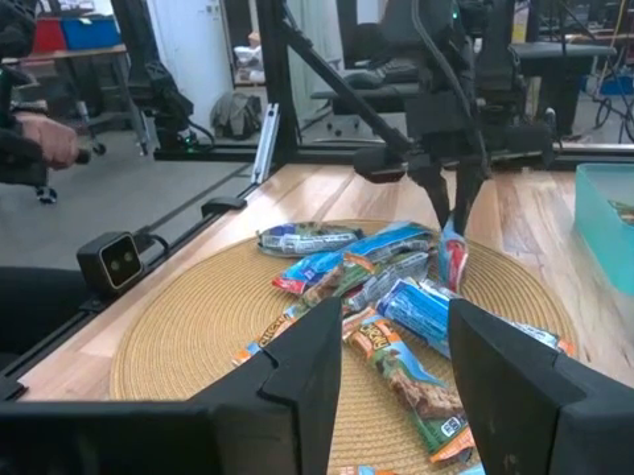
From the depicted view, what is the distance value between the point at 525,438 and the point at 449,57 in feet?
1.188

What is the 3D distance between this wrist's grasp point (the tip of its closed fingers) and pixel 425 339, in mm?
215

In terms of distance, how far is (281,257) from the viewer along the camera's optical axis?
47.0cm

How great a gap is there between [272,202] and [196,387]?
359 mm

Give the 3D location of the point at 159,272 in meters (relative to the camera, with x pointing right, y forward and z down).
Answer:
(-0.165, 0.467, 0.037)

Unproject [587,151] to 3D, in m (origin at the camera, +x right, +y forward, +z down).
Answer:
(0.456, 0.683, -0.146)

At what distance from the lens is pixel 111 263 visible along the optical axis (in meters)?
0.415

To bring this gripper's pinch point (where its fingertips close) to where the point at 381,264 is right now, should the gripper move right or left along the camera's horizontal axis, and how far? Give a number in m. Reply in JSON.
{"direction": "right", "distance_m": 0.037}

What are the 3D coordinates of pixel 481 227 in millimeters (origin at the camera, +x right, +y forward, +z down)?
(199, 503, -12)

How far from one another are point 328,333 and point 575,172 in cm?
71.0

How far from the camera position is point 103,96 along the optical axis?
4462mm

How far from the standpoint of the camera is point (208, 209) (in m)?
0.625

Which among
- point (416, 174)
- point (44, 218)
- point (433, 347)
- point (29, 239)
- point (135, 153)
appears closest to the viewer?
point (433, 347)

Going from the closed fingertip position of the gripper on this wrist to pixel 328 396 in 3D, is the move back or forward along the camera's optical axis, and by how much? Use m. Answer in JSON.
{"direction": "back", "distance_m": 0.025}

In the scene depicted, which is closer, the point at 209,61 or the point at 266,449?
the point at 266,449

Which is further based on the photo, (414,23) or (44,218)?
(44,218)

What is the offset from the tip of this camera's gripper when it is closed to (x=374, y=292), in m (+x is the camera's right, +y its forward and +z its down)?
(0.027, 0.240, 0.026)

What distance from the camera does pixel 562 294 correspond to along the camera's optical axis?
0.368 metres

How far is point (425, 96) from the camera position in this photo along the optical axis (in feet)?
1.175

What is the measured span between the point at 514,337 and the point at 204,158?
2.781 feet

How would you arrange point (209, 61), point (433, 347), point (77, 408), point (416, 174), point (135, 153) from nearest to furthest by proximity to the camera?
1. point (77, 408)
2. point (433, 347)
3. point (416, 174)
4. point (135, 153)
5. point (209, 61)

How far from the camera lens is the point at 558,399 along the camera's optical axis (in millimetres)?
57

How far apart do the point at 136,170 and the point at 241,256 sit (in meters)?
3.527

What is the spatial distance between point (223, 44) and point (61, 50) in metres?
1.672

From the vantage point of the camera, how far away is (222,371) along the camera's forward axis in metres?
0.319

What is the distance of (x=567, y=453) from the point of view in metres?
0.054

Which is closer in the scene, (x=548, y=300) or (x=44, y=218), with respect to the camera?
(x=548, y=300)
